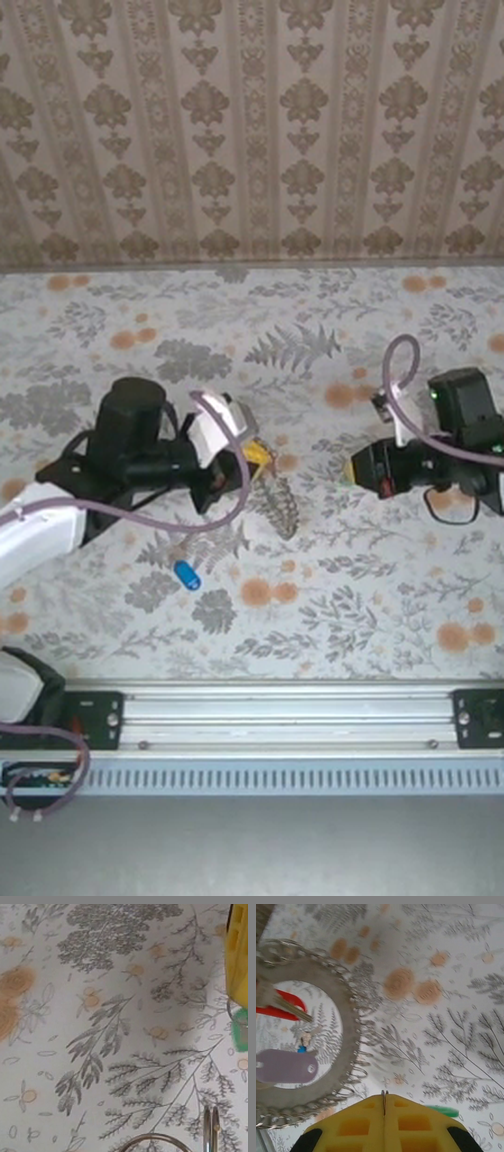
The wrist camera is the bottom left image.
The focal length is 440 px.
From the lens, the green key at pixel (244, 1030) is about 214 millimeters away.
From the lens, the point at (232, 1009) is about 334 millimeters away.
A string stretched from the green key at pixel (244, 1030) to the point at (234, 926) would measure 51 millimeters.
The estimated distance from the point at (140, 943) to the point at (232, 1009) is 108 millimeters.
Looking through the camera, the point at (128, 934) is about 400 millimeters away.
